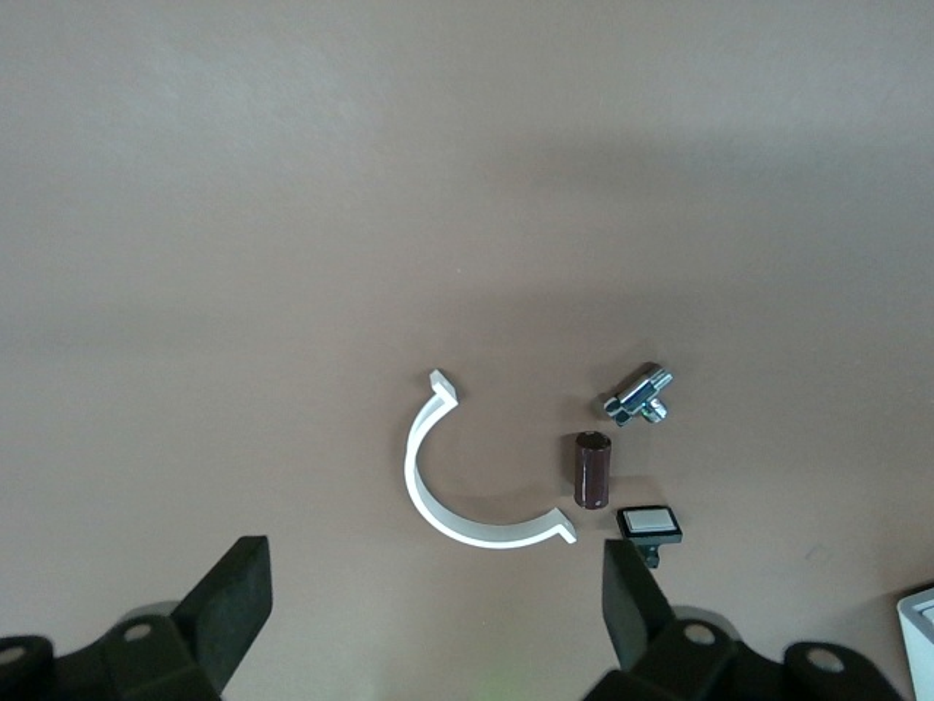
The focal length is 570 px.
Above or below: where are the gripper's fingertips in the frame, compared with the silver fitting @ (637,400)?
Below.
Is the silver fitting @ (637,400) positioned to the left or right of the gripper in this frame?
Right.
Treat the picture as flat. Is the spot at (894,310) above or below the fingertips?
Above.
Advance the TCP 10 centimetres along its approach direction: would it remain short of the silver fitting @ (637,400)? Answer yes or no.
Yes.
